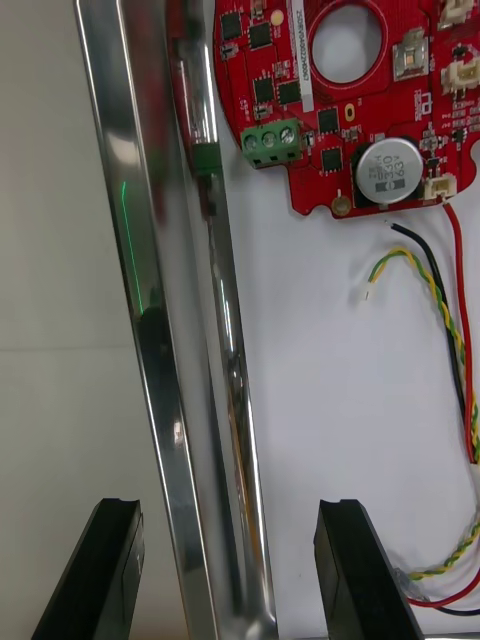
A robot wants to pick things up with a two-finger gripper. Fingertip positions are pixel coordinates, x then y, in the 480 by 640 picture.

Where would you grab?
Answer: [[354, 108], [410, 238]]

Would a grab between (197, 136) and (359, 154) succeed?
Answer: No

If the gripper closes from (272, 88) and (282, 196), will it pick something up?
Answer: Yes

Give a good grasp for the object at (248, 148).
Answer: [[271, 83], [277, 201]]

